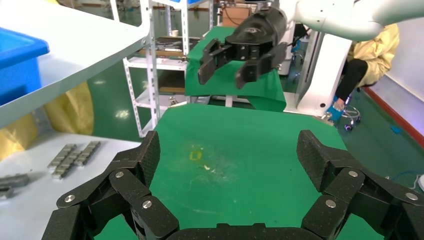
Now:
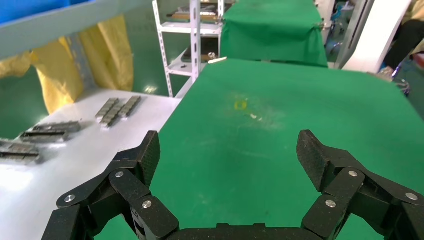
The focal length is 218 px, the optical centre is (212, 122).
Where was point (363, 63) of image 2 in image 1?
[318, 96]
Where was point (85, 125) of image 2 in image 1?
[35, 177]
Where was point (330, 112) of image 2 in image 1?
[278, 159]
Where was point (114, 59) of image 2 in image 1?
[73, 104]
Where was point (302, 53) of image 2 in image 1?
[262, 89]
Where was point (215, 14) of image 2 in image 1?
[181, 50]
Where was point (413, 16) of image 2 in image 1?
[355, 56]
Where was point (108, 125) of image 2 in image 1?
[61, 176]
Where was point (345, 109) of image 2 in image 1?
[291, 156]
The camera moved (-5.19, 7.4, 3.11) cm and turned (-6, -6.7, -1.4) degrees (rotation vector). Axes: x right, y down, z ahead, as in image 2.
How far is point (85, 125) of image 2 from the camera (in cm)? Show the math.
In image 1: (35, 177)
Lens distortion: small
With the camera's turn undone = (35, 177) rotated by (6, 6.7, 1.4) degrees = (76, 146)
Shift in y = 146 - 125 = 21 px
Pixels from centre = 146 - 122 = 24 px
Depth = (focal length * move down - pixels from centre * move ahead) / shift = (218 * 7.4 - 24 * 3.11) / 21 = (1613.2 - 74.64) / 21 = 1538.56 / 21 = 73.3 cm
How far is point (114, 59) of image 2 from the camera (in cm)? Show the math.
In image 1: (73, 104)
Lens distortion: small
With the camera's turn undone = (73, 104) rotated by (6, 6.7, 1.4) degrees = (106, 80)
Shift in y = 80 - 59 = 21 px
Pixels from centre = 80 - 122 = -42 px
Depth = (focal length * move down - pixels from centre * move ahead) / shift = (218 * 7.4 - (-42) * 3.11) / 21 = (1613.2 - (-130.62)) / 21 = 1743.82 / 21 = 83.0 cm
